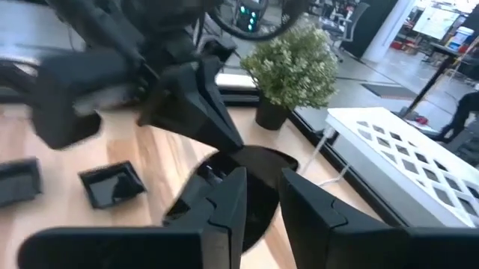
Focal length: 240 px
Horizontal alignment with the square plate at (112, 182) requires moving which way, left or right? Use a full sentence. With respect to the fingers, the square plate at (112, 182) is located on the left.
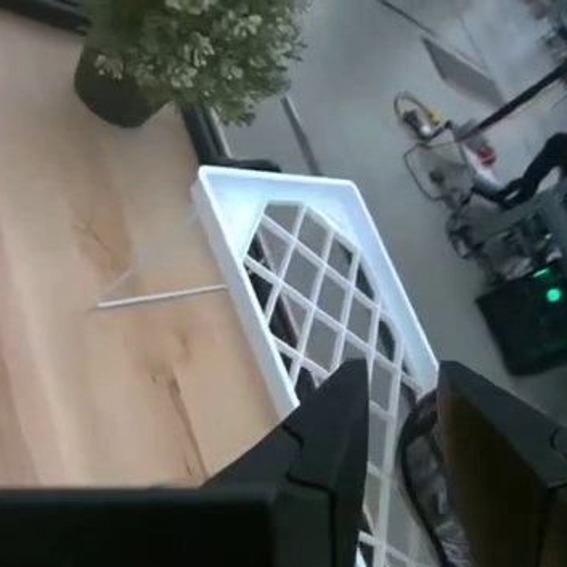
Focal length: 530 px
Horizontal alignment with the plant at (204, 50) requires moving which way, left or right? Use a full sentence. With respect to the fingers, the plant at (204, 50) is located on the left.
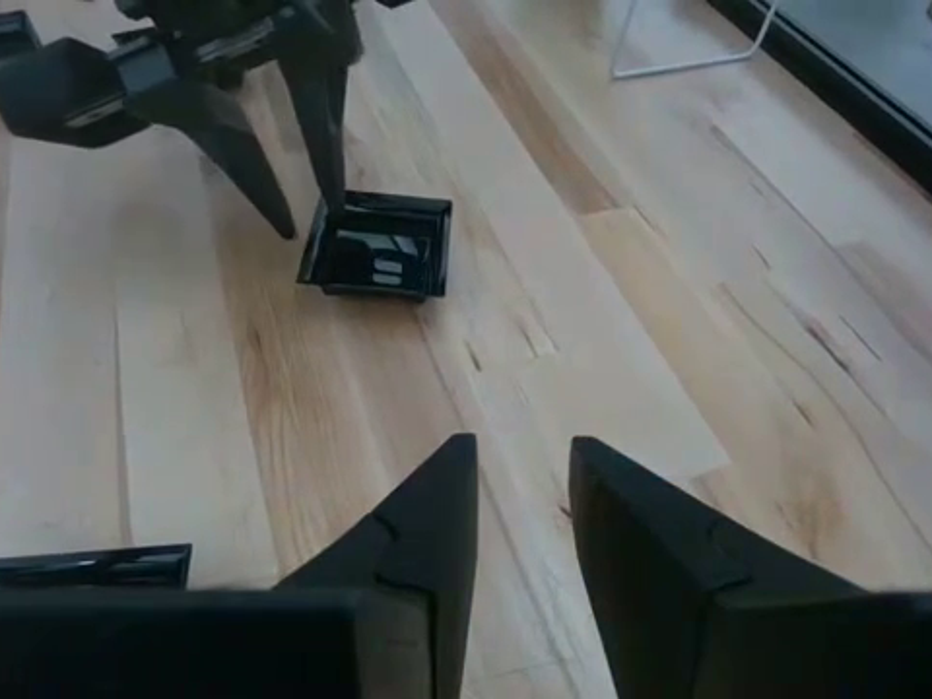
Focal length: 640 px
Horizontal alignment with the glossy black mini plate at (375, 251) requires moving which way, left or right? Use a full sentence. With respect to the fingers, the glossy black mini plate at (375, 251) is located on the left.
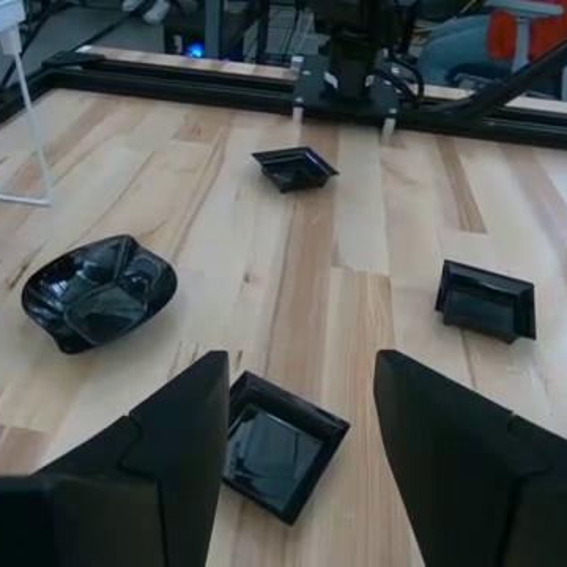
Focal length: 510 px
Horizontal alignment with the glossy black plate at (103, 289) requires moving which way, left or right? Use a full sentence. With respect to the fingers, the glossy black plate at (103, 289) is located on the left.
